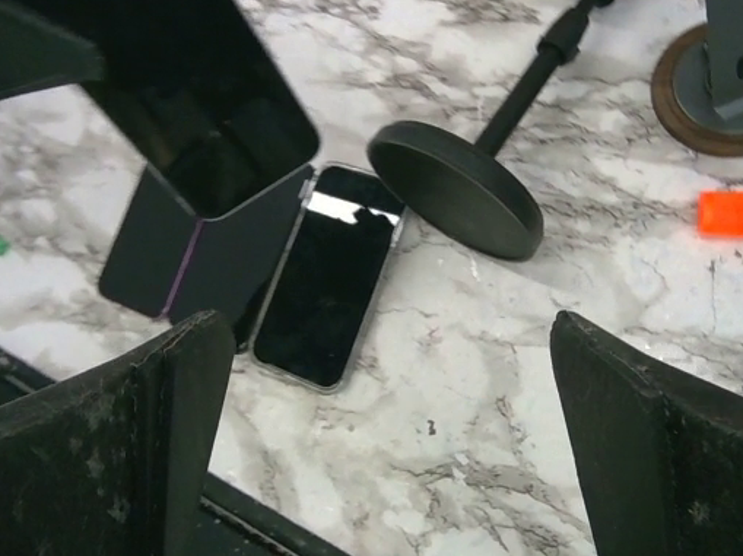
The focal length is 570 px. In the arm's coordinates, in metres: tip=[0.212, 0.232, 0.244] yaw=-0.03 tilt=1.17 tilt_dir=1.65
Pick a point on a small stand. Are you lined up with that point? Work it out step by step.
Small stand: at (737, 80)
Going straight down, the gripper lands at: (496, 382)
Error right in the image ≈ 0.145 m
Error up in the image ≈ 0.144 m
Image right, in the arm's axes = (cos(yaw), sin(yaw)) = (cos(-0.03), sin(-0.03)) = (1.000, -0.030)
Image up, in the arm's axes = (-sin(yaw), cos(yaw)) = (0.030, 1.000)
Move = error right × image right + error up × image up = 0.145 × (1.000, -0.030) + 0.144 × (0.030, 1.000) = (0.149, 0.140) m
New position = tip + move = (0.212, 0.232) + (0.149, 0.140) = (0.361, 0.372) m
Length of the move = √(0.149² + 0.140²) = 0.204 m
Lined up (within 0.02 m)? 0.204 ≥ 0.02, so no
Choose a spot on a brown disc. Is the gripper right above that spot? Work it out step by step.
Brown disc: at (705, 140)
Going straight down, the gripper lands at: (496, 382)
Error right in the image ≈ 0.139 m
Error up in the image ≈ 0.139 m
Image right, in the arm's axes = (cos(yaw), sin(yaw)) = (cos(-0.03), sin(-0.03)) = (1.000, -0.030)
Image up, in the arm's axes = (-sin(yaw), cos(yaw)) = (0.030, 1.000)
Move = error right × image right + error up × image up = 0.139 × (1.000, -0.030) + 0.139 × (0.030, 1.000) = (0.143, 0.135) m
New position = tip + move = (0.212, 0.232) + (0.143, 0.135) = (0.355, 0.367) m
Length of the move = √(0.143² + 0.135²) = 0.197 m
Lined up (within 0.02 m)? 0.197 ≥ 0.02, so no
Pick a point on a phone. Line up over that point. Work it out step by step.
Phone: at (316, 307)
Going straight down, the gripper lands at: (496, 382)
Error right in the image ≈ -0.116 m
Error up in the image ≈ 0.053 m
Image right, in the arm's axes = (cos(yaw), sin(yaw)) = (cos(-0.03), sin(-0.03)) = (1.000, -0.030)
Image up, in the arm's axes = (-sin(yaw), cos(yaw)) = (0.030, 1.000)
Move = error right × image right + error up × image up = -0.116 × (1.000, -0.030) + 0.053 × (0.030, 1.000) = (-0.114, 0.056) m
New position = tip + move = (0.212, 0.232) + (-0.114, 0.056) = (0.098, 0.288) m
Length of the move = √((-0.114)² + 0.056²) = 0.127 m
Lined up before moving (within 0.02 m)? 0.127 ≥ 0.02, so no
